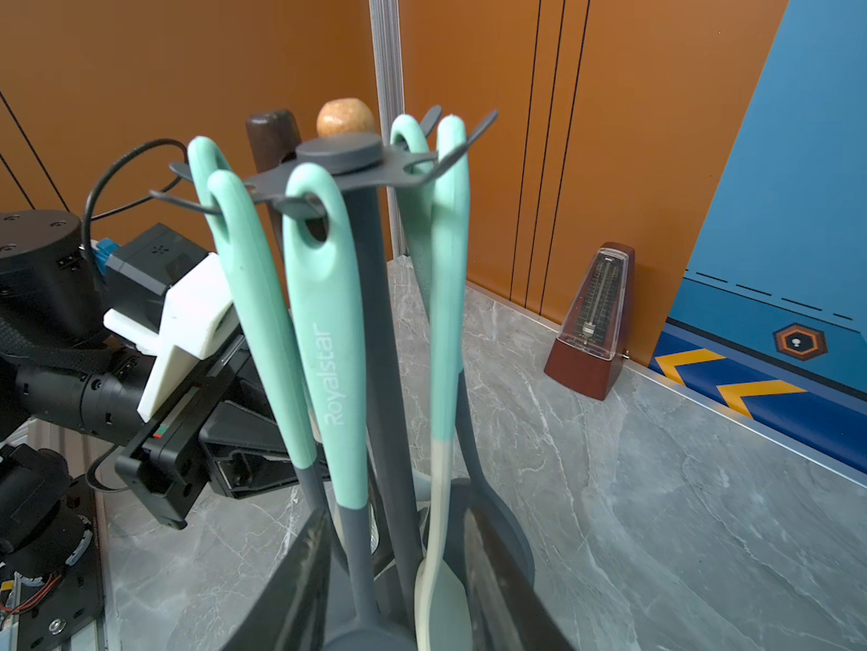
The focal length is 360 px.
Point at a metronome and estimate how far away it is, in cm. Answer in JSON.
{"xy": [588, 353], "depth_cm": 52.1}
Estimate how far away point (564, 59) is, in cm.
52.3
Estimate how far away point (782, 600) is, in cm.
33.9
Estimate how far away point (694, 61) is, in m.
0.418
